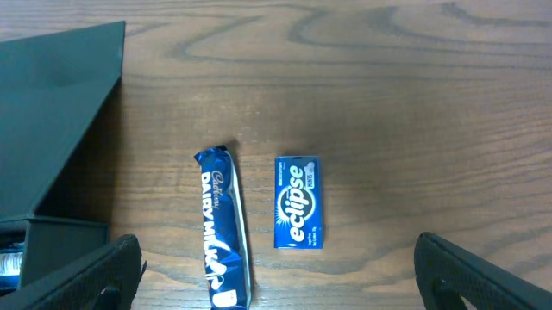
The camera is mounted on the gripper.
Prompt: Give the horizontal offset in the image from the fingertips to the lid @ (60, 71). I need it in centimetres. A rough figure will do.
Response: 25 centimetres to the left

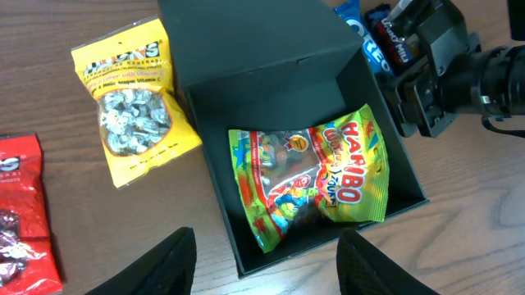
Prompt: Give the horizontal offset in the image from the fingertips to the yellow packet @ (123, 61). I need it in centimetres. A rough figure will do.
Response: 16 centimetres to the left

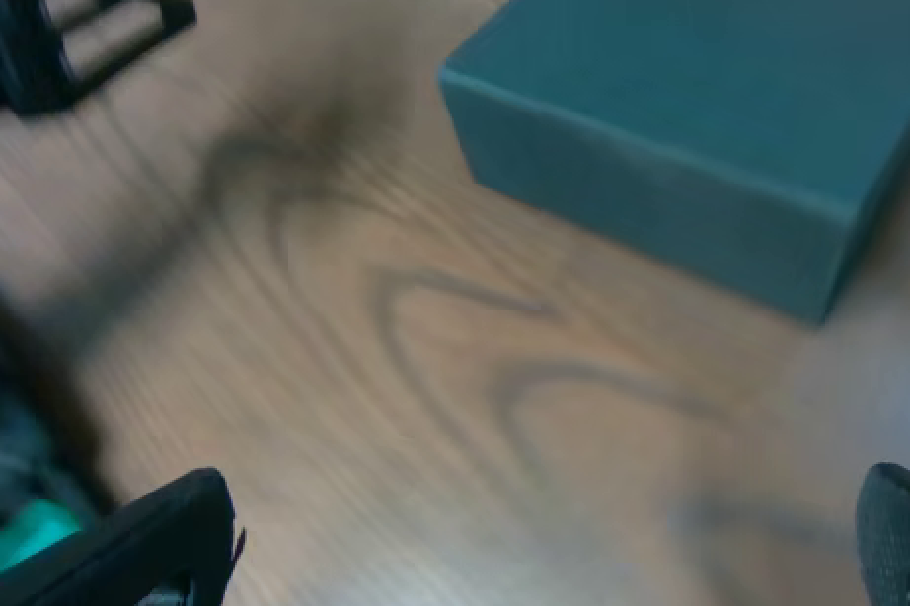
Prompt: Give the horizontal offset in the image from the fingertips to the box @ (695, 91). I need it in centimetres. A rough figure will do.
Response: 7 centimetres to the right

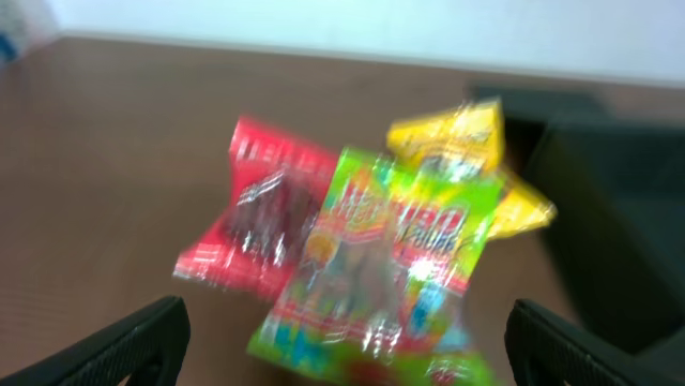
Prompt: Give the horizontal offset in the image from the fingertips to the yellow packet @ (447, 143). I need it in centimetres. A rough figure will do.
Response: 10 centimetres to the right

